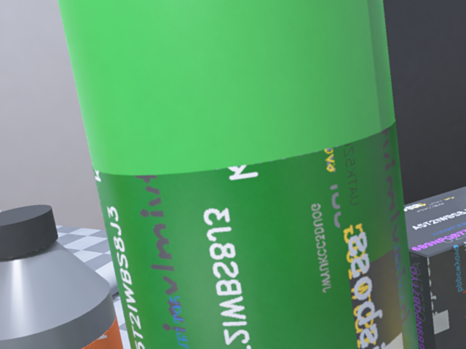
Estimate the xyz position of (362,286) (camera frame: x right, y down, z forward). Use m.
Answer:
(0.032, 0.027, 0.144)

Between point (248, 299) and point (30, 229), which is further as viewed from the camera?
point (30, 229)

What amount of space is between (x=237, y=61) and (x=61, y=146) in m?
2.907

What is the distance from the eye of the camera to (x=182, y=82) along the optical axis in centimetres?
12.9

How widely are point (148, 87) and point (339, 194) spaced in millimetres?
51

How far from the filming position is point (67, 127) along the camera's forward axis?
290.7 cm

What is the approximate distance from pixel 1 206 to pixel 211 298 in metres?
2.886

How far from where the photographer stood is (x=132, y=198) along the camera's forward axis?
14.3 cm

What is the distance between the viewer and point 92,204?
9.871 feet

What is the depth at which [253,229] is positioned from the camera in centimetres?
13.4

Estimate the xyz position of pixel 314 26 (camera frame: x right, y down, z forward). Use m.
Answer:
(0.018, -0.033, 0.130)

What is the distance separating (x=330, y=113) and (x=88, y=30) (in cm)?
6.0

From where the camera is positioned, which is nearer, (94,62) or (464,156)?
(94,62)

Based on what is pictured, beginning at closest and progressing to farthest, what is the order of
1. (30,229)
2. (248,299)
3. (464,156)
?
(248,299)
(30,229)
(464,156)

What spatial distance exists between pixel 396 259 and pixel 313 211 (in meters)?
0.034

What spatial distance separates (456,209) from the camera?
0.314m

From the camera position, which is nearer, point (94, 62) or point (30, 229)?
point (94, 62)

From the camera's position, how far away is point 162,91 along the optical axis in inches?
5.15

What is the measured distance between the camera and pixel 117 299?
18.77 inches

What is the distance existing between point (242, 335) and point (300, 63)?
0.065 meters

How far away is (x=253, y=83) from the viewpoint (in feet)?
0.419

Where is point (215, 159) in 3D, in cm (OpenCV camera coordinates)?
(-0.4, -0.3, 13.1)

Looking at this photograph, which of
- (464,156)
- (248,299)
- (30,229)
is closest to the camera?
(248,299)
